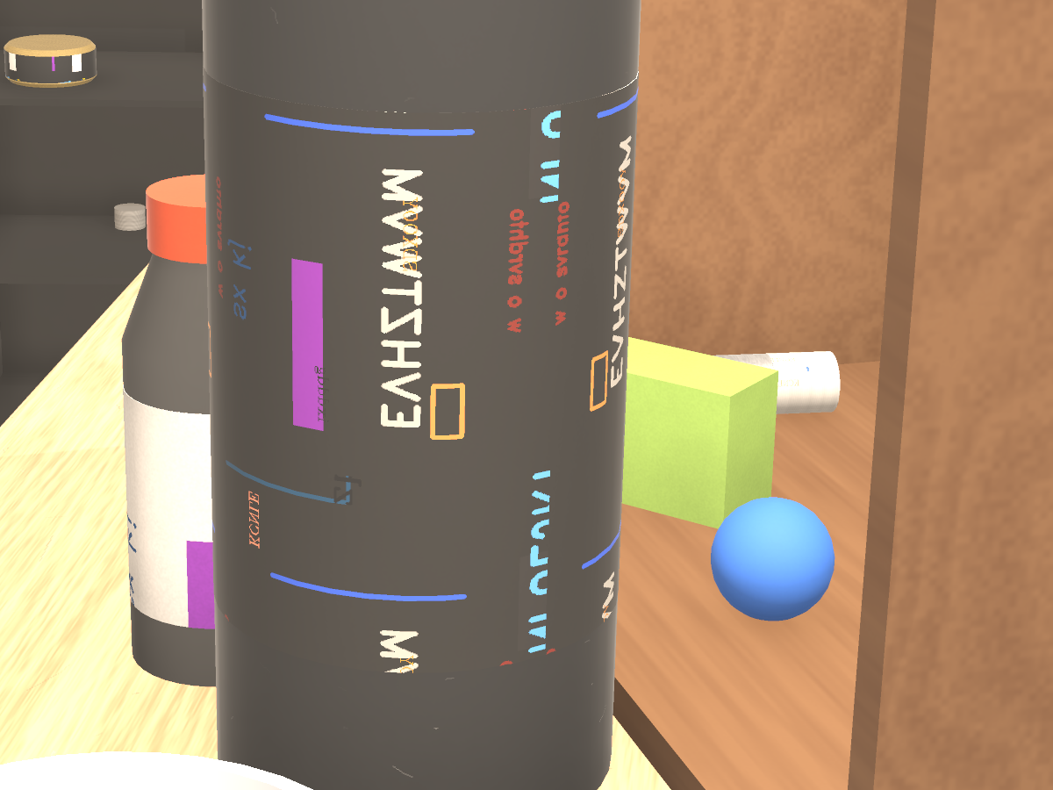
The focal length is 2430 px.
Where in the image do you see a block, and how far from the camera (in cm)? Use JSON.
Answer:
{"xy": [696, 433], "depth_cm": 64.1}

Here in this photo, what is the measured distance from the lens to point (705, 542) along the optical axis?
25.05 inches

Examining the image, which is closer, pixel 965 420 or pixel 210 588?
pixel 965 420

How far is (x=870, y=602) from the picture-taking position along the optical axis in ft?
1.391

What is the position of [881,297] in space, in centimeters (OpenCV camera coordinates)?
(11.3, -3.1, 77.4)

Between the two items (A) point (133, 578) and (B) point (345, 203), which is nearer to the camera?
(B) point (345, 203)

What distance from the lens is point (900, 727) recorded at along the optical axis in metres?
0.427

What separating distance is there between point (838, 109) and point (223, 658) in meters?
0.315

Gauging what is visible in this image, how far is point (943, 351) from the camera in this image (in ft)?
1.327

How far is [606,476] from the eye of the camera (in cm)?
50.3

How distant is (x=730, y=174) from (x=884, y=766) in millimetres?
342

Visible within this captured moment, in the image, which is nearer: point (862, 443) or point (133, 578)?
point (133, 578)

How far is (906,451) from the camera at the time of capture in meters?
0.409

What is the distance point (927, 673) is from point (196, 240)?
0.203m

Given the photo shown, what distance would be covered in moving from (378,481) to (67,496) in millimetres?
228

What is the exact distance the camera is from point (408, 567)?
482 mm

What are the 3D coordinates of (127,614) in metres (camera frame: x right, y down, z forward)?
(-0.100, 0.055, 0.609)

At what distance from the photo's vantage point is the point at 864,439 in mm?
713
